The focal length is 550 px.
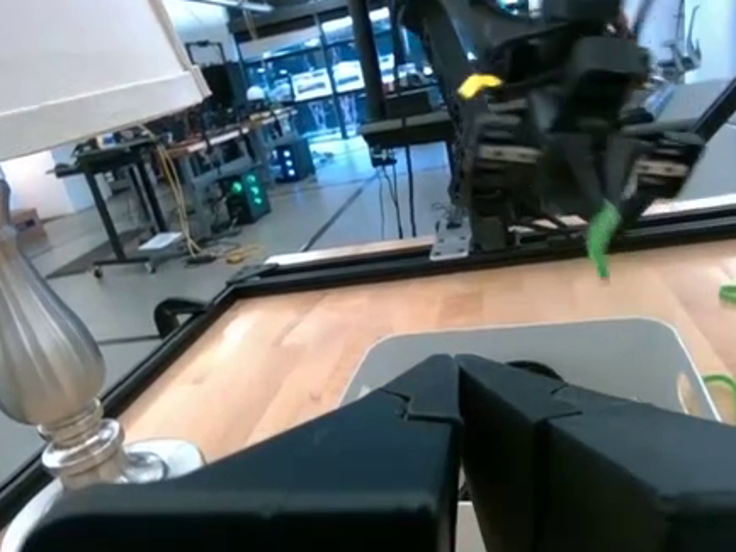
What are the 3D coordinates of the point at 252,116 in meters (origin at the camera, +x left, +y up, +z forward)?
(0.970, 1.350, 4.709)

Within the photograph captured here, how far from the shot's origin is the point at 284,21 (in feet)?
15.41

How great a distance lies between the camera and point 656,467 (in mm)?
48

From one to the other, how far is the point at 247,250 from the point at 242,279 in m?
2.92

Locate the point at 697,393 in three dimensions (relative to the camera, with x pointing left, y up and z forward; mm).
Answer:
(-171, -61, 274)

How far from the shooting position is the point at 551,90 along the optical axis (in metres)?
0.46

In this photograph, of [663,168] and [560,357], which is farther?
[663,168]

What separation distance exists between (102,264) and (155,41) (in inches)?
176.40

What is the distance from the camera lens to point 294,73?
4.78 m

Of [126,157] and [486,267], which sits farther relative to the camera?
[126,157]

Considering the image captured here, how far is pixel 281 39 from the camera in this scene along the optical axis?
4.75m

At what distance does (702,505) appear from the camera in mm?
40

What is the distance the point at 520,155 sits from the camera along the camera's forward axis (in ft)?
1.43

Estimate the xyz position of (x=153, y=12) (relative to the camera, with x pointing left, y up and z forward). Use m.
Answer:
(0.106, 0.131, 0.277)

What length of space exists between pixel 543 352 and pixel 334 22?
15.430 ft

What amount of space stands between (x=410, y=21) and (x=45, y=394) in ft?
1.95

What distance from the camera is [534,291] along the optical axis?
1.968 feet

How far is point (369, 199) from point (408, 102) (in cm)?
280.0

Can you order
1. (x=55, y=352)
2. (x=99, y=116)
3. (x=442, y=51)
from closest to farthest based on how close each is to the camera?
(x=99, y=116) < (x=55, y=352) < (x=442, y=51)

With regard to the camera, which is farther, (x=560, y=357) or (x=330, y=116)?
(x=330, y=116)

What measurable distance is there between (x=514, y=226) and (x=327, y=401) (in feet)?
1.18

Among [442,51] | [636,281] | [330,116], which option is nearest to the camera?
[636,281]

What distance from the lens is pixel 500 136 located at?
1.393 feet
